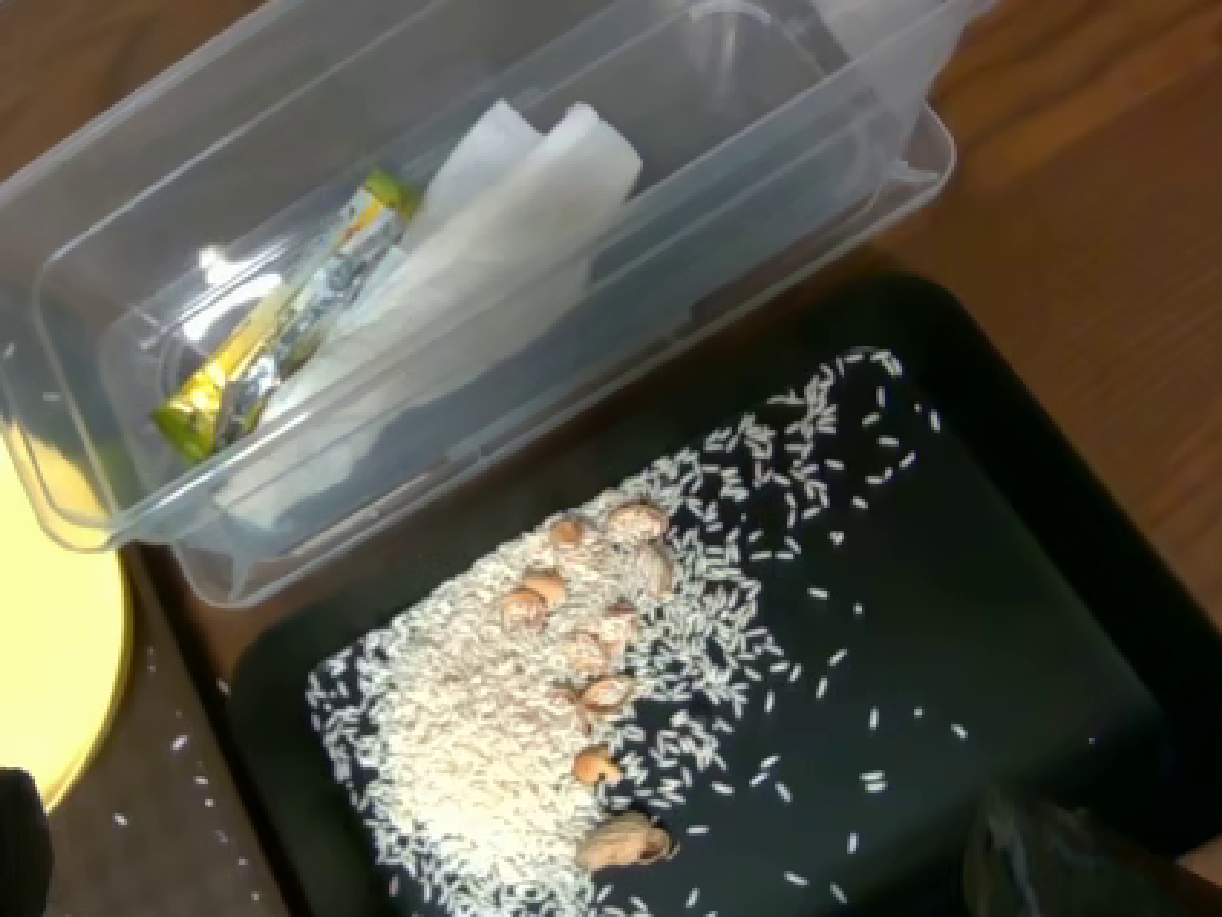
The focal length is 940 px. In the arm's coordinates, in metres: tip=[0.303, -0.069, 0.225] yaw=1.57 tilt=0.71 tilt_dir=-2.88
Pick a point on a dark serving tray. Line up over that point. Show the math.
Dark serving tray: pixel (1038, 635)
Going straight down, the gripper lands at: (651, 788)
Offset right in the picture ≈ 0.125 m
Offset up in the picture ≈ 0.048 m
Picture right, in the arm's axes = (cos(yaw), sin(yaw)) = (cos(1.57), sin(1.57)) = (0.001, 1.000)
Picture up, in the arm's axes = (-sin(yaw), cos(yaw)) = (-1.000, 0.001)
Move = offset right × picture right + offset up × picture up = 0.125 × (0.001, 1.000) + 0.048 × (-1.000, 0.001) = (-0.048, 0.125) m
Goal = tip + move = (0.303, -0.069) + (-0.048, 0.125) = (0.255, 0.056) m
Distance to move = √((-0.048)² + 0.125²) = 0.134 m
Lined up to begin with (within 0.02 m)? 0.134 ≥ 0.02, so no
